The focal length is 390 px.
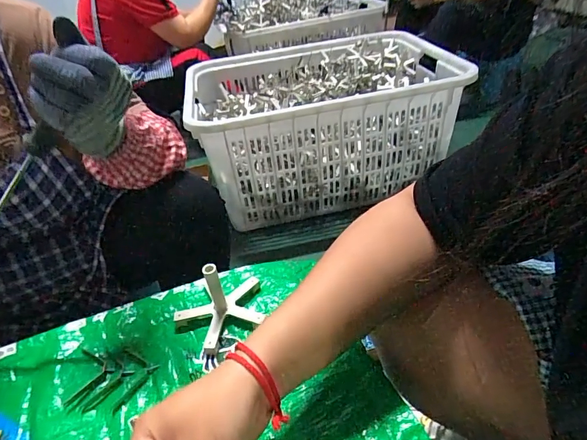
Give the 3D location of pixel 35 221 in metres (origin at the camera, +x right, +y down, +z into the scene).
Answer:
(-0.382, 0.003, 0.573)

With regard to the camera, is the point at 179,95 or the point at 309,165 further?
the point at 179,95

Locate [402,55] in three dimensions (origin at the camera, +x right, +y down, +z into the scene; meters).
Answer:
(0.334, -0.505, 1.188)

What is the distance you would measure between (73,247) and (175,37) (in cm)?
100.6

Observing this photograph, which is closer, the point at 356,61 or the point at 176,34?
the point at 356,61

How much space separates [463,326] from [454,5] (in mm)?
1367

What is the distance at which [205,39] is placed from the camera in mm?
1507

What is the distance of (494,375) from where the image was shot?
1.318ft

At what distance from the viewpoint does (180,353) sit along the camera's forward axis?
426 millimetres

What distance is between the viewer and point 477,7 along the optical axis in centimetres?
140.9

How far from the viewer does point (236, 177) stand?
1066mm

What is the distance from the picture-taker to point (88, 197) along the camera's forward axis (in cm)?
63.7

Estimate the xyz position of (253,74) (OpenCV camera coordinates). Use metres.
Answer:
(-0.138, -0.505, 1.341)

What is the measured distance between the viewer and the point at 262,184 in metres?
1.10

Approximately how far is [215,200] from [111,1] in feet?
2.41

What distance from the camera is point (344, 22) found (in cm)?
155.9

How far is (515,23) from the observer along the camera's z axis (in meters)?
1.55

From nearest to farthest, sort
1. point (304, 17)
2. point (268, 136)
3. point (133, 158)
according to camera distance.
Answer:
1. point (133, 158)
2. point (268, 136)
3. point (304, 17)

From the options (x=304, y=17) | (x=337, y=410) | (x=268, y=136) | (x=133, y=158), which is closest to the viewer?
(x=337, y=410)

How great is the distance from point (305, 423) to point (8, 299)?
0.55m

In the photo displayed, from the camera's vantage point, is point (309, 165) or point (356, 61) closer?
point (309, 165)

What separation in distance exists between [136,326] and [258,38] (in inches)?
57.16

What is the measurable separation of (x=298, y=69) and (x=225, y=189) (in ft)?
1.59
